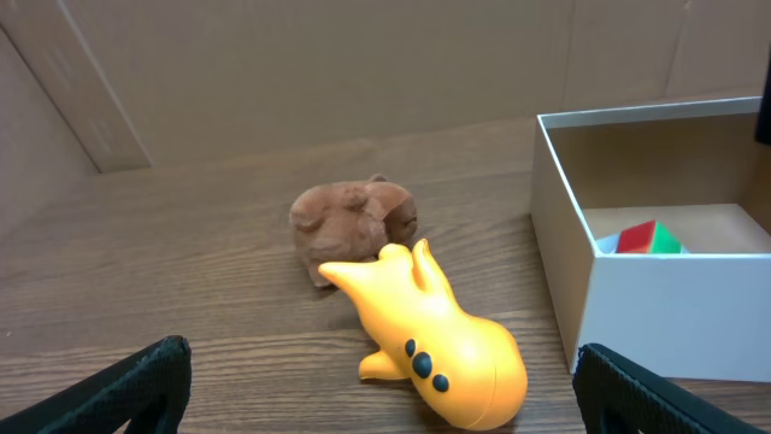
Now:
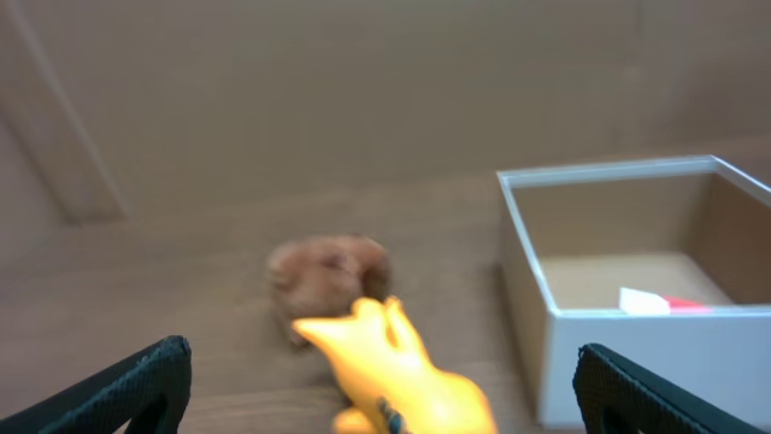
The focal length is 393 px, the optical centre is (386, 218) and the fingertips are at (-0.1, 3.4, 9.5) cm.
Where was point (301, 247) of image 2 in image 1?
[325, 189]
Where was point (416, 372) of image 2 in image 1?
[445, 316]
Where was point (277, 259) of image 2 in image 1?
[300, 201]
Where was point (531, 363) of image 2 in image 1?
[567, 307]
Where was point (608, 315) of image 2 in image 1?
[658, 255]
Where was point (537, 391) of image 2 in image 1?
[571, 336]
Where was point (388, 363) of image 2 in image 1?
[415, 306]
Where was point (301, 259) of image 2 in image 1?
[324, 201]
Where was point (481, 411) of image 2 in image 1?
[511, 355]
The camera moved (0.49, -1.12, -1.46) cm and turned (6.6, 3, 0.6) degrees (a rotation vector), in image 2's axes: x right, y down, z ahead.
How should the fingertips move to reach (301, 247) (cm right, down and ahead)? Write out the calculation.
Same point in image 1: (325, 189)
Lens distortion: small, but the parallax is too slight for a reliable depth
Estimated depth ≈ 34.5 cm
Right of the camera = (x − centre x) × depth / focal length = (301 − 386) × 34.5 / 393 = -7.5 cm
Down from the camera = (y − centre y) × depth / focal length = (247 − 218) × 34.5 / 393 = 2.5 cm
Offset = (right, down, depth) − fingertips = (-7.5, 2.5, 34.5) − (-0.1, 3.4, 9.5) = (-7.4, -0.9, 25.0) cm
Between the fingers? no
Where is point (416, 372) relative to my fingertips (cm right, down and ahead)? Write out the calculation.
Same point in image 1: (445, 316)
Lens distortion: small
Corrected for the turn = (445, 316) rotated by (-6.6, -3, -0.6) degrees = (427, 364)
Shift in x = 427 − 416 = 11 px
Pixels from centre = 427 − 386 = 41 px
Depth = (focal length × move right − pixels from centre × move ahead) / shift = (393 × 0.49 − 41 × (-1.46)) / 11 = (192.57 − (-59.86)) / 11 = 252.43 / 11 = 22.9 cm
Right of the camera = (x − centre x) × depth / focal length = (416 − 386) × 22.9 / 393 = 1.7 cm
Down from the camera = (y − centre y) × depth / focal length = (372 − 218) × 22.9 / 393 = 9.0 cm
Offset = (right, down, depth) − fingertips = (1.7, 9.0, 22.9) − (-0.1, 3.4, 9.5) = (1.8, 5.6, 13.4) cm
Between the fingers? no
